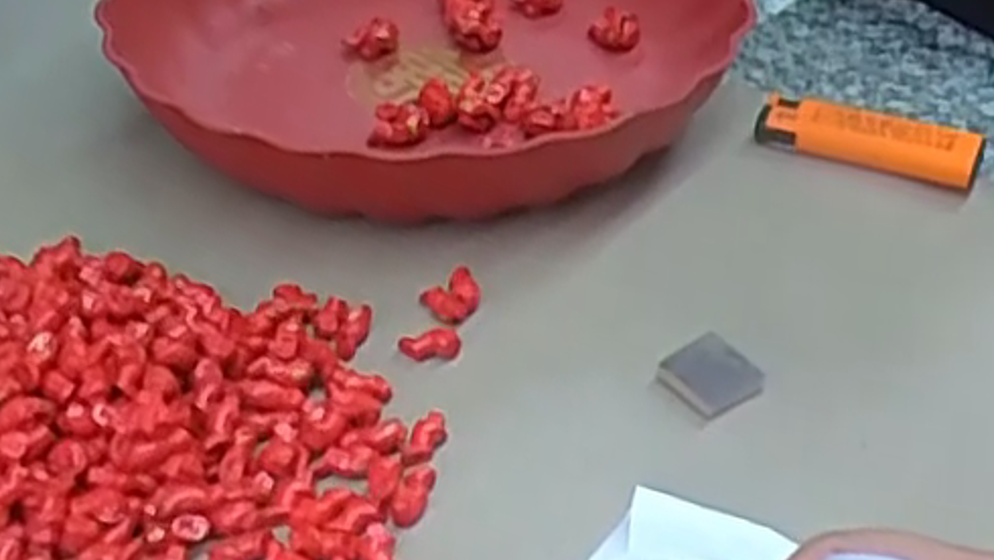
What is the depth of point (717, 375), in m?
0.375
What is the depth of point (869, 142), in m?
0.455
